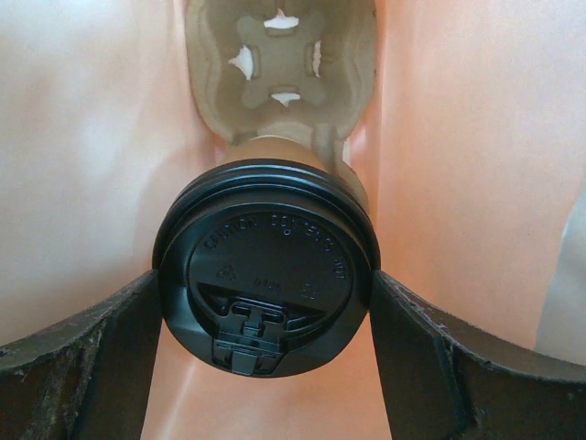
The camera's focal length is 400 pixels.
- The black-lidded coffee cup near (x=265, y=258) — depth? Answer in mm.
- 135 mm or so.
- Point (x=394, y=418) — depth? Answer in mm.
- 114 mm or so.
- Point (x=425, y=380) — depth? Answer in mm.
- 91 mm or so.
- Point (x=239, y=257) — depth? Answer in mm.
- 134 mm or so.
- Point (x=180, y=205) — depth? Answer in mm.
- 132 mm or so.
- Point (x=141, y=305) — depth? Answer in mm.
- 112 mm or so.
